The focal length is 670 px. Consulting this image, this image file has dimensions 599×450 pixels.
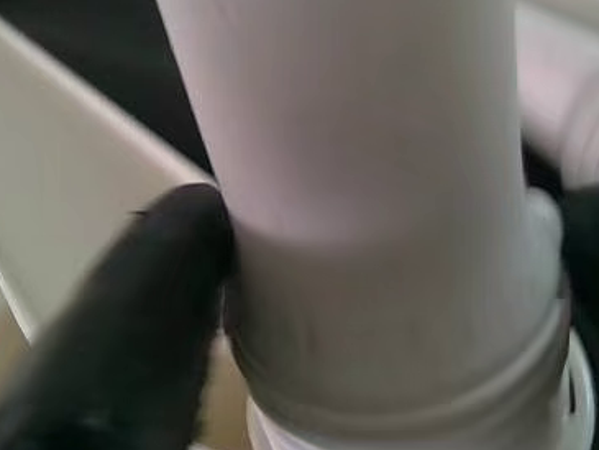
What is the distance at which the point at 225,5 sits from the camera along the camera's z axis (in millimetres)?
66

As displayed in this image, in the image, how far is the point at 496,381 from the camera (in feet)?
0.267

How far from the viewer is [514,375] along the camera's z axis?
0.082 m

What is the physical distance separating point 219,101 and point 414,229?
0.026 meters

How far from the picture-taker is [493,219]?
0.075m

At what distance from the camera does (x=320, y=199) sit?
0.236 ft

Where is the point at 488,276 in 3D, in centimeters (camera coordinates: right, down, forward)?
(2.2, 0.6, 7.7)

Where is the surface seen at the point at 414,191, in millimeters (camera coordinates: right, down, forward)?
(12, -4, 70)

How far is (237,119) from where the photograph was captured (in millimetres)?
74

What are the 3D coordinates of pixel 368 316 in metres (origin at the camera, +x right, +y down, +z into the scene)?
(0.008, 0.010, 0.078)

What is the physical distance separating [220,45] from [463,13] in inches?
0.99

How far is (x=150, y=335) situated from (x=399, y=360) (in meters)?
0.030

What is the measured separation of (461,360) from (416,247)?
0.016m

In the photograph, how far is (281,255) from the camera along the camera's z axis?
0.261ft

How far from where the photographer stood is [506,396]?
0.271 feet

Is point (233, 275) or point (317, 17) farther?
point (233, 275)

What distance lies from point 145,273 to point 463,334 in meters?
0.037

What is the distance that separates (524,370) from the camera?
83 mm

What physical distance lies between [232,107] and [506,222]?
0.111 ft
